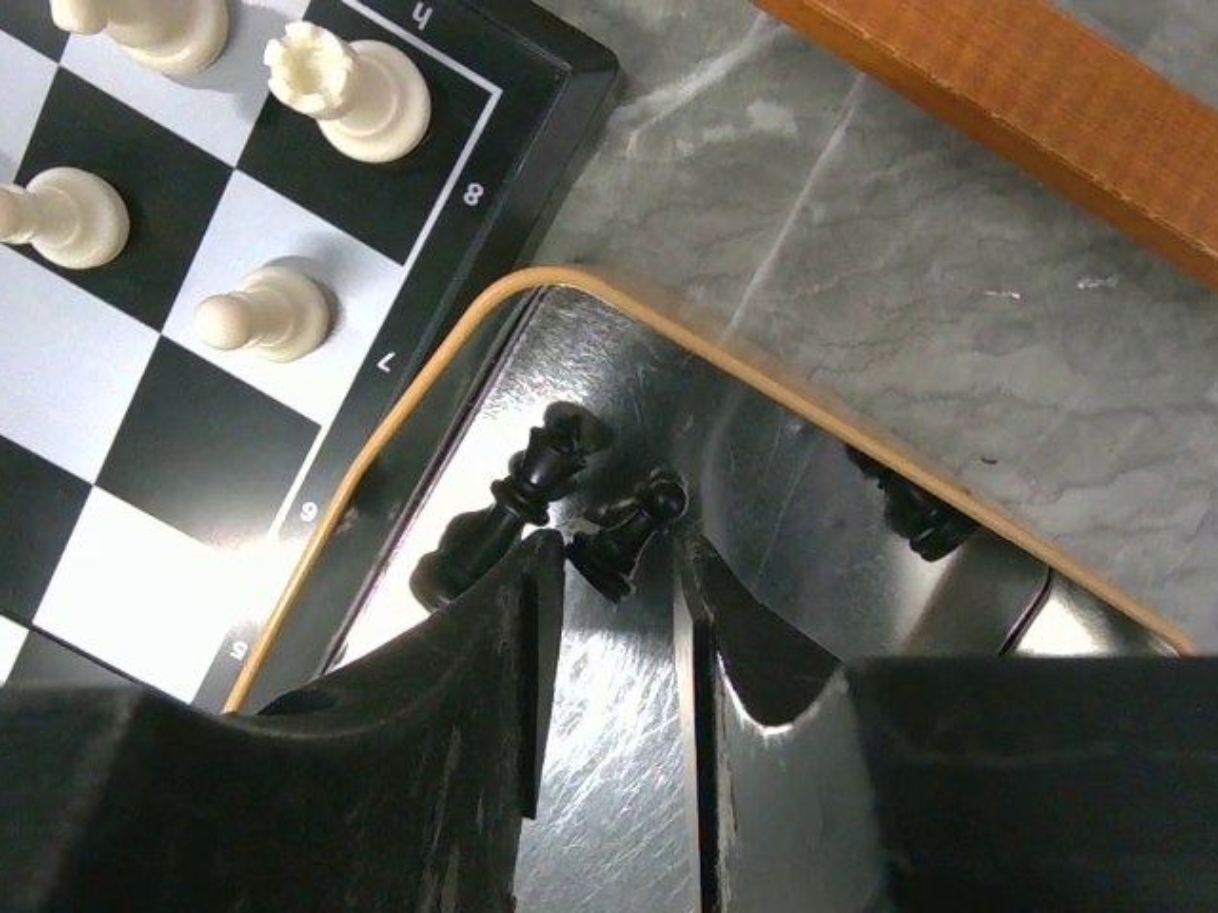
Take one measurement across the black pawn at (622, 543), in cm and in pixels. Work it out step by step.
Actual size ≈ 2.6 cm
Opposite edges: (587, 579), (683, 484)
Apparent size = √((683 − 587)² + (579 − 484)²) = 135 px
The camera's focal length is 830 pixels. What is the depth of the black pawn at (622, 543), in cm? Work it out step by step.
Depth = focal length × actual size / apparent size = 830 × 2.6 / 135 = 16.0 cm
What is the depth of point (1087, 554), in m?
0.162
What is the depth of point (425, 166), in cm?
13.4
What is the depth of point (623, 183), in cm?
14.9
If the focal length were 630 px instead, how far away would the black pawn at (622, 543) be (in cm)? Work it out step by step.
Depth = focal length × actual size / apparent size = 630 × 2.6 / 135 = 12.1 cm
